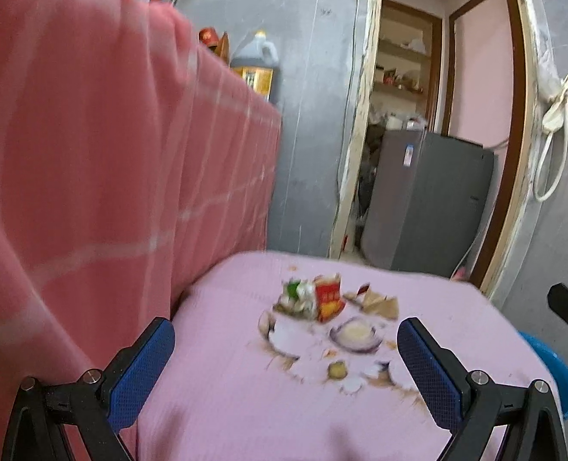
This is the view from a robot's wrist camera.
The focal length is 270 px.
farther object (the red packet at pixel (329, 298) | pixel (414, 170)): Pixel (414, 170)
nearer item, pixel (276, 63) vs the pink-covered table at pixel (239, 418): The pink-covered table at pixel (239, 418)
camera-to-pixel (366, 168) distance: 166.4cm
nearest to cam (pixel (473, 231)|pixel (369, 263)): Pixel (473, 231)
